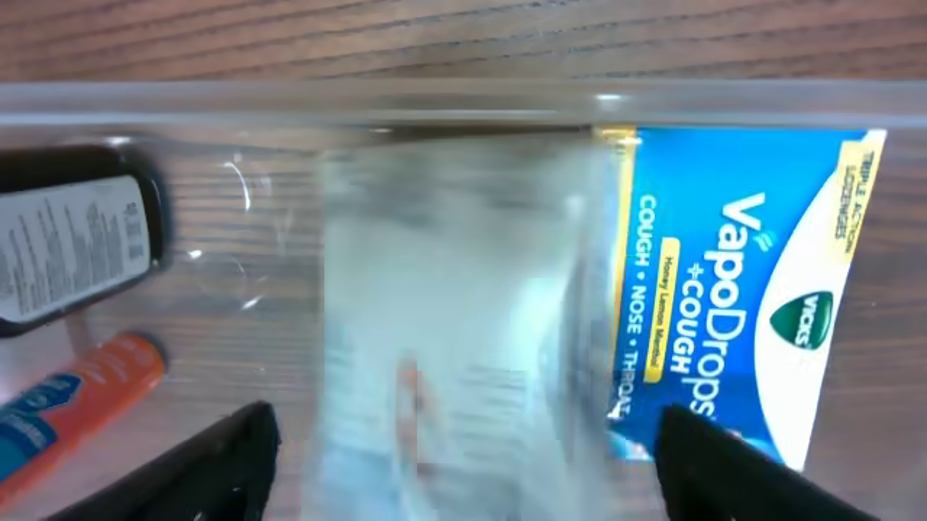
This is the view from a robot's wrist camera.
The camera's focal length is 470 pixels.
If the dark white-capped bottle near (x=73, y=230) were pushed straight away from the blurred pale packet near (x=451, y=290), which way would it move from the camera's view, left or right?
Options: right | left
left
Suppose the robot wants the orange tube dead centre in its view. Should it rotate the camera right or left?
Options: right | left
left
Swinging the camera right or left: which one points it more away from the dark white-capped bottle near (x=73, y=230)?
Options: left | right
right
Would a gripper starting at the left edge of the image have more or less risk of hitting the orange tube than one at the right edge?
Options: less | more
more
